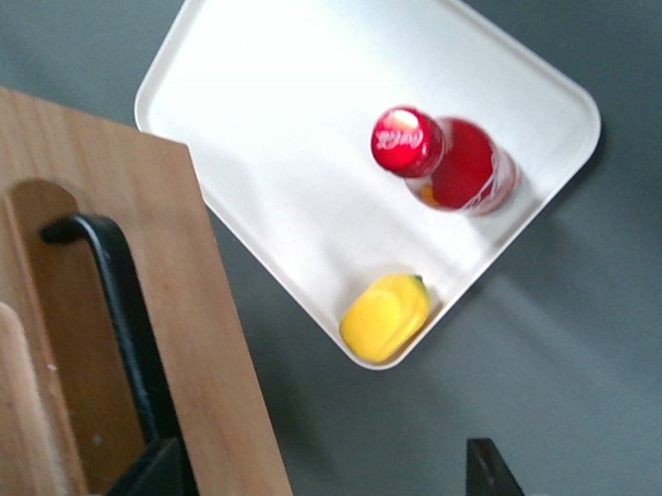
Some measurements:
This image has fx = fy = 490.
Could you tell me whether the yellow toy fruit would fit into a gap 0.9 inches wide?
No.

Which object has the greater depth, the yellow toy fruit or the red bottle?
The yellow toy fruit.

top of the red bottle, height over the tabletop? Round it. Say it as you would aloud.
Seven inches.

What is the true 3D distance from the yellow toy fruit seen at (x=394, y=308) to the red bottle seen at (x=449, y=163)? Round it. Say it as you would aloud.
Six inches.

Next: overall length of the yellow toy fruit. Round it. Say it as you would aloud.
Three inches.

